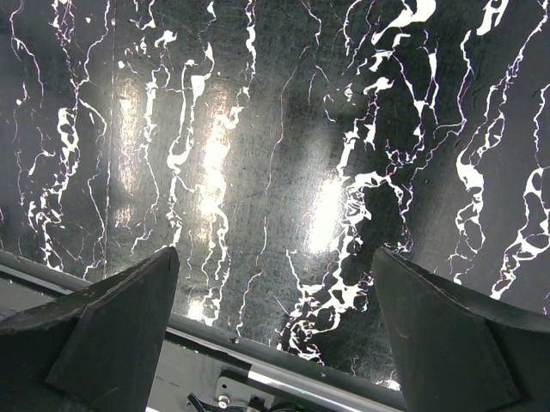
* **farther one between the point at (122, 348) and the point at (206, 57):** The point at (206, 57).
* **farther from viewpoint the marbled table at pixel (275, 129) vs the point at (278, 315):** The point at (278, 315).
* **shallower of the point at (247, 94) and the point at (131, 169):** The point at (247, 94).
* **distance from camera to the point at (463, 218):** 0.281 metres.
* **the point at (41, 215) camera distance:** 0.395 metres.
